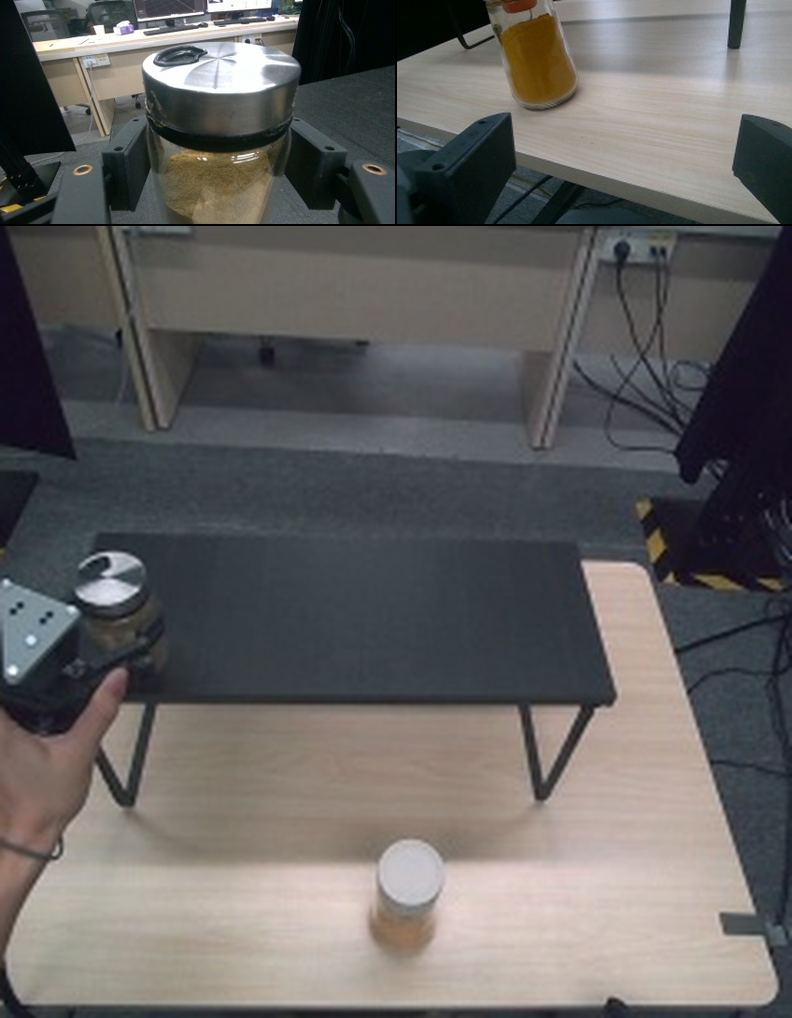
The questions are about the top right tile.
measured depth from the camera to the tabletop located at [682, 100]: 252 mm
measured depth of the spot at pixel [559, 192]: 1047 mm
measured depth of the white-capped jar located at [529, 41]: 245 mm
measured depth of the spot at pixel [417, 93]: 416 mm
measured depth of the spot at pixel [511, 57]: 256 mm
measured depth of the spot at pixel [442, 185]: 62 mm
